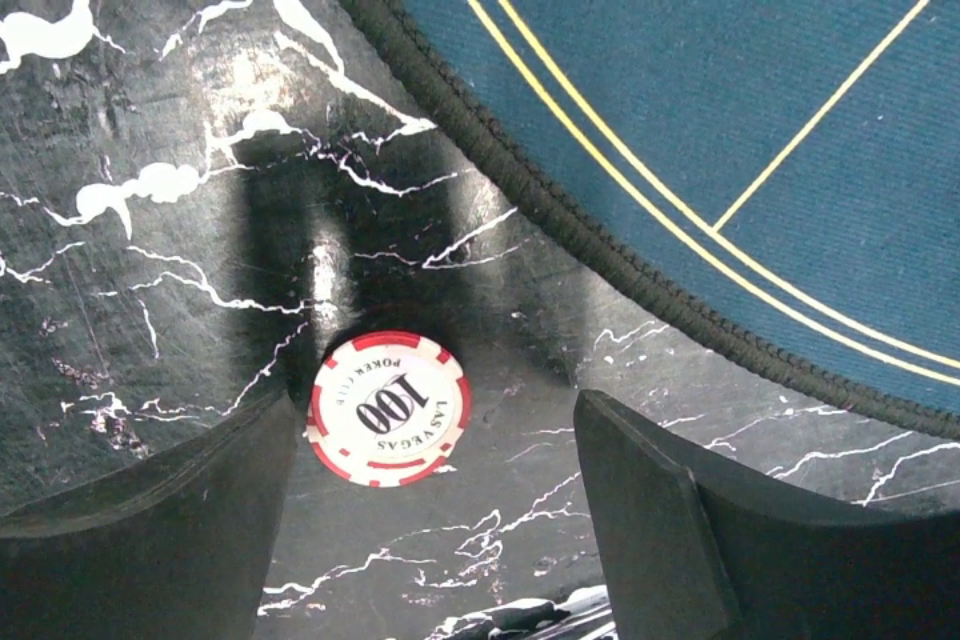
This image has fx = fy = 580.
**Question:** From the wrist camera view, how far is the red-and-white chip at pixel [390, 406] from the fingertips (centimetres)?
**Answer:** 1.2 cm

